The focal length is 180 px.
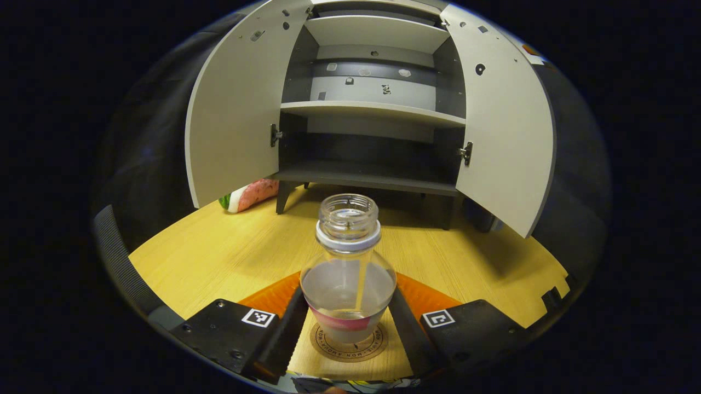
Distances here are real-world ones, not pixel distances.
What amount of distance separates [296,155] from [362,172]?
0.712 ft

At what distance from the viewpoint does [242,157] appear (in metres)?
0.26

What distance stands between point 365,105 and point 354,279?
1.184 feet

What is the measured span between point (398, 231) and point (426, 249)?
8.8cm

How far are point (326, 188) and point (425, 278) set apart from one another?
0.48 m

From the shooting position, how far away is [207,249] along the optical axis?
27.9 centimetres

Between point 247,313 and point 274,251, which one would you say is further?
point 274,251

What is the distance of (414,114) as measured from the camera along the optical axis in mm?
329

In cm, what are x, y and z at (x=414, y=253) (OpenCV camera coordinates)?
(13.3, 12.5, 32.6)

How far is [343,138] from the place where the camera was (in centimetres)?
55.8

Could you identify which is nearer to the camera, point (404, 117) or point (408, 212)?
point (404, 117)

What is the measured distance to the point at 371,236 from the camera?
3.40 inches

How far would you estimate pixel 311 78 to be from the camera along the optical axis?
512 mm

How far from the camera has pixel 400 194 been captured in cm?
62.0

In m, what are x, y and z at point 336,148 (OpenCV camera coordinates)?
(-0.046, -0.202, 0.575)

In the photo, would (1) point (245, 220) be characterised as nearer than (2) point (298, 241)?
No

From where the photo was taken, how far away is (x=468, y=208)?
0.47 metres

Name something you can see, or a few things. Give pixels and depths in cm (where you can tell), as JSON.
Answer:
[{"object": "coaster", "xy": [346, 348]}, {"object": "lower-centre wooden tabletop", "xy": [219, 252], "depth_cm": 28.0}, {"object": "clear capless bottle", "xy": [348, 263]}]
